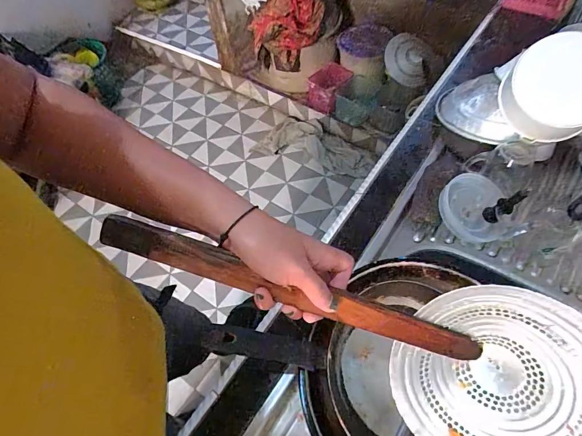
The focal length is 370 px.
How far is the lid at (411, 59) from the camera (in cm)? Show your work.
Edge pixels: (415, 35), (399, 84)
True size ≈ 20.5 cm
Size in the image = √((415 − 399)² + (84 − 35)²) = 52 px
Depth = focal length × true size / size in the image = 370 × 20.5 / 52 = 145.9 cm
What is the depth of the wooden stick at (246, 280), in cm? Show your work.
Edge pixels: (101, 226), (483, 351)
True size ≈ 37.6 cm
Size in the image = √((483 − 101)² + (351 − 226)²) = 402 px
Depth = focal length × true size / size in the image = 370 × 37.6 / 402 = 34.6 cm
